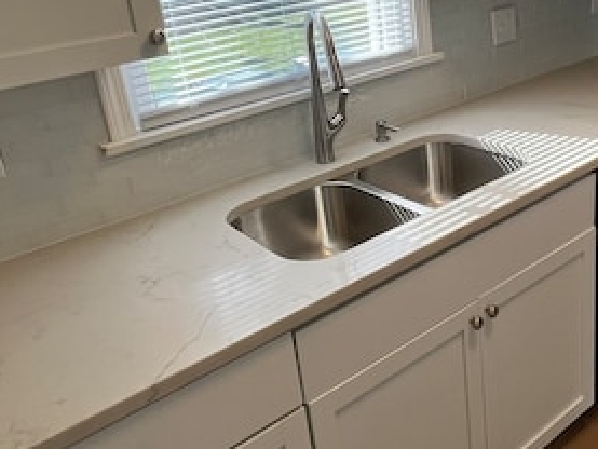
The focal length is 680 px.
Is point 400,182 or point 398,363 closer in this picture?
point 398,363

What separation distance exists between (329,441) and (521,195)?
2.16 feet

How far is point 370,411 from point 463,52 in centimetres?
123

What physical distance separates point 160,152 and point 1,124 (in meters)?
0.34

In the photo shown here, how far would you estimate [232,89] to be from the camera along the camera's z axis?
1738 millimetres

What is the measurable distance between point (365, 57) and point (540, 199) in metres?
0.69

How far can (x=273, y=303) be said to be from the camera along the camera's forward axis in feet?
4.03

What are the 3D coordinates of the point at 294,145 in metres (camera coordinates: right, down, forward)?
(0.00, -0.22, 1.85)

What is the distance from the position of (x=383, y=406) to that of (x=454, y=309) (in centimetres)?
25

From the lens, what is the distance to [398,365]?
1.40 meters

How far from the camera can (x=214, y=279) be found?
1346 millimetres

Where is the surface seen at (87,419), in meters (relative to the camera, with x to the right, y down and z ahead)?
(-0.28, 0.26, 1.04)

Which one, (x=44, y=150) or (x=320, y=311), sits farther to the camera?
(x=44, y=150)

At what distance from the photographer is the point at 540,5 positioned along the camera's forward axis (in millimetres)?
2273

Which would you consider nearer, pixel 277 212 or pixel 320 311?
pixel 320 311

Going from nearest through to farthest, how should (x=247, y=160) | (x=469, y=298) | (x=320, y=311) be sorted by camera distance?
(x=320, y=311), (x=469, y=298), (x=247, y=160)

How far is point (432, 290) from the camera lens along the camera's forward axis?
1.42 metres

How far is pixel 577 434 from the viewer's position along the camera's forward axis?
6.56 feet

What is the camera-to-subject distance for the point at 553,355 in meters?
1.78

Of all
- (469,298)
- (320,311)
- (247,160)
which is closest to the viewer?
(320,311)

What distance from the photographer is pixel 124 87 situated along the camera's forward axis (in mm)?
1574

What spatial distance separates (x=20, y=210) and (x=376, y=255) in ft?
2.47

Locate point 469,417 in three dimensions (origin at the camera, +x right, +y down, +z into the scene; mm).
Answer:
(408, 450, 1619)
